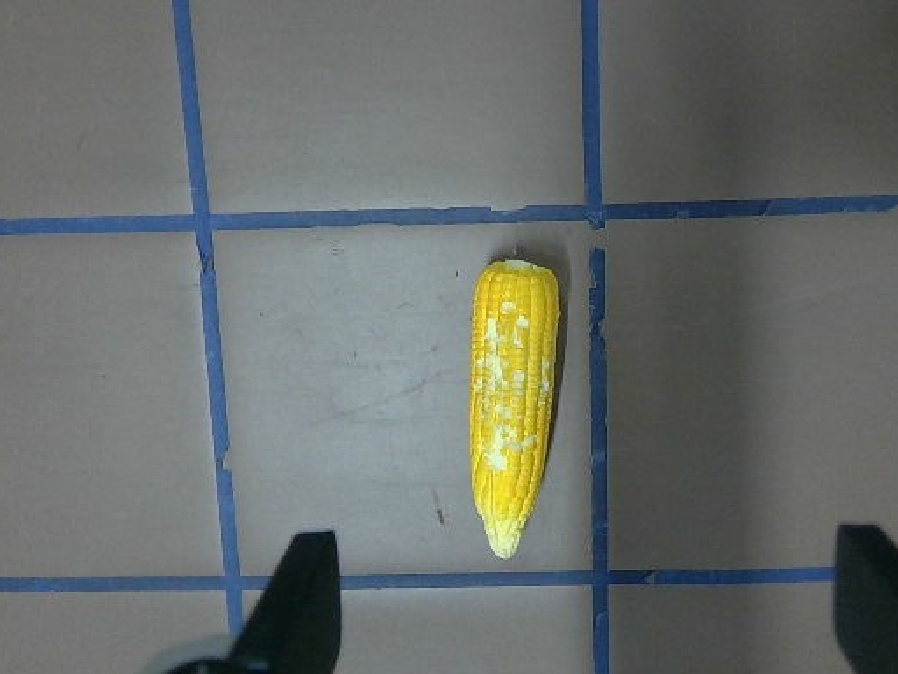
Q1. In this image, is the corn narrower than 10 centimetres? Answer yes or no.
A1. yes

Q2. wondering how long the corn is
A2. 17.4 centimetres

